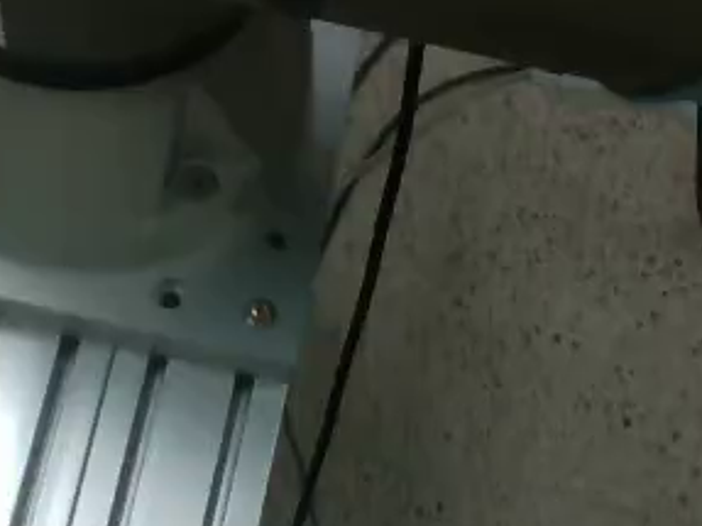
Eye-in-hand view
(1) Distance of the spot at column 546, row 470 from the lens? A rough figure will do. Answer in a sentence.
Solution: The camera is separated from the spot at column 546, row 470 by 134cm.
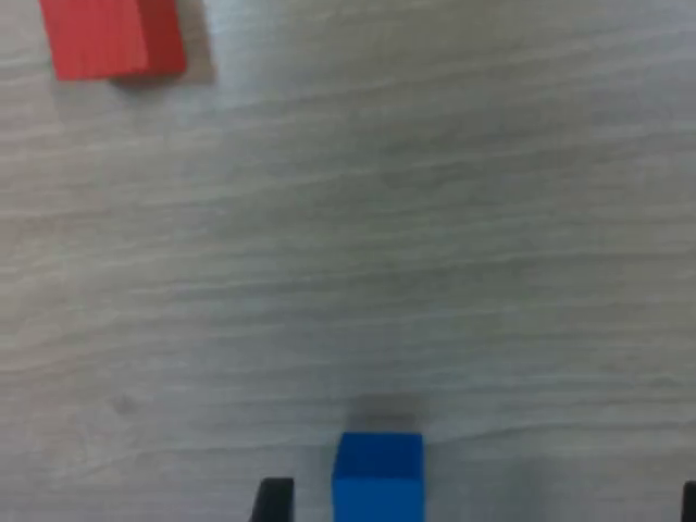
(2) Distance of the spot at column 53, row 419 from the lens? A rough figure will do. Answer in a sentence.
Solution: The camera is separated from the spot at column 53, row 419 by 22cm.
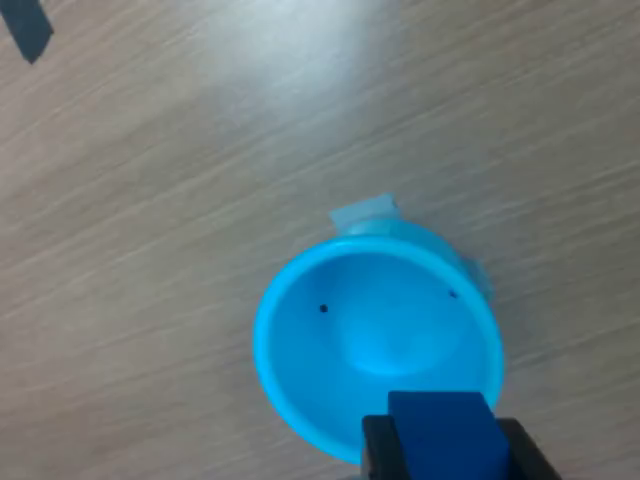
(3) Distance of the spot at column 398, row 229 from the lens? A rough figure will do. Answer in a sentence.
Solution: The camera is separated from the spot at column 398, row 229 by 27cm.
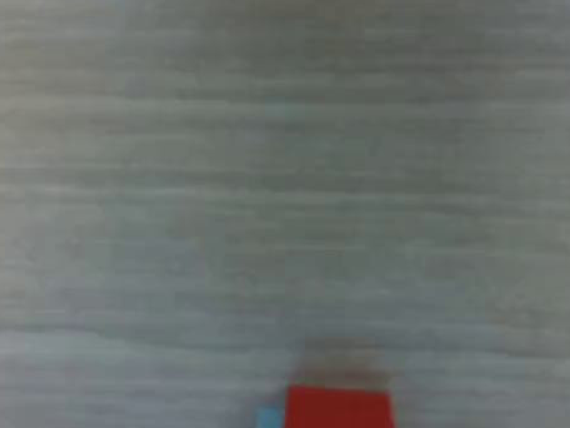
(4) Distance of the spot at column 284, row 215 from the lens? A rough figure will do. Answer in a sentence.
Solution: The camera is separated from the spot at column 284, row 215 by 18cm.
